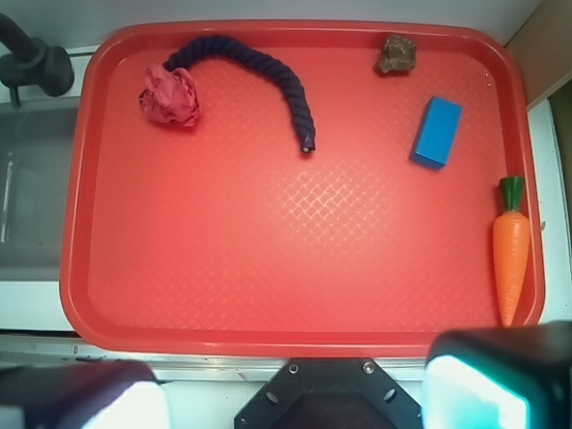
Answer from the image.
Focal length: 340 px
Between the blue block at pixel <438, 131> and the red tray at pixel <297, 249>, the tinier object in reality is the blue block.
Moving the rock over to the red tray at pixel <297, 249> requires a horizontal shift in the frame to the left.
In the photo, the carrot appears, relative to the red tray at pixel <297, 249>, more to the right.
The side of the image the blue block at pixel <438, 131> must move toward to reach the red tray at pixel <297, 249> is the left.
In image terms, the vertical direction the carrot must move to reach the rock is up.
